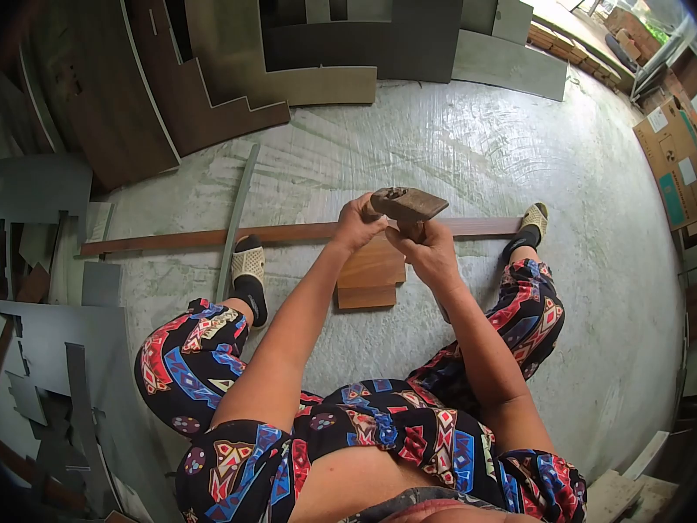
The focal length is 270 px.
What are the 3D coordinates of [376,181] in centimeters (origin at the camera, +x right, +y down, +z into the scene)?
(7.7, -22.0, 71.4)

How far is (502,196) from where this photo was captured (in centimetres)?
73.4

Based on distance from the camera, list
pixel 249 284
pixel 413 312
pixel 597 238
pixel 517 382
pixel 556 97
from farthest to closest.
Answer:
pixel 556 97 → pixel 597 238 → pixel 413 312 → pixel 249 284 → pixel 517 382

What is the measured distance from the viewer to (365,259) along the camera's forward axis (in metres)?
0.65

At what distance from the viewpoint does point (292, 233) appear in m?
0.66

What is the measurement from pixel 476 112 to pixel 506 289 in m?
0.72

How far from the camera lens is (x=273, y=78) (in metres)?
0.65

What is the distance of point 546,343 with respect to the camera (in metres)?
0.31

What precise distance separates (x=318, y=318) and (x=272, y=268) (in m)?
0.32

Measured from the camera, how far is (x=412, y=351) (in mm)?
639

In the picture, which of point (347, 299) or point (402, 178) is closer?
point (347, 299)

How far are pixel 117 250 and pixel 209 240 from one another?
0.40 m

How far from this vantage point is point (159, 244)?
66.1 cm

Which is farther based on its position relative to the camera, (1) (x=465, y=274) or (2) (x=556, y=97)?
(2) (x=556, y=97)

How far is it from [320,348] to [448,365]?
0.33 metres

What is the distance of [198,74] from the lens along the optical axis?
21.89 inches

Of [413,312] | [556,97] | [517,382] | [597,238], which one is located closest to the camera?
[517,382]

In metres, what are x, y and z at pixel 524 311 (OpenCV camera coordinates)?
(0.270, 0.080, 0.342)

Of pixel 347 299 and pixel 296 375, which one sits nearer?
pixel 296 375

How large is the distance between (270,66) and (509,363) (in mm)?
937

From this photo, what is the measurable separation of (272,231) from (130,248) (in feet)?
1.73

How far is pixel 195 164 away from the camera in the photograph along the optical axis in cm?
71.3

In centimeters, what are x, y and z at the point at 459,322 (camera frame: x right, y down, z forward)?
(14.3, 8.1, 32.0)
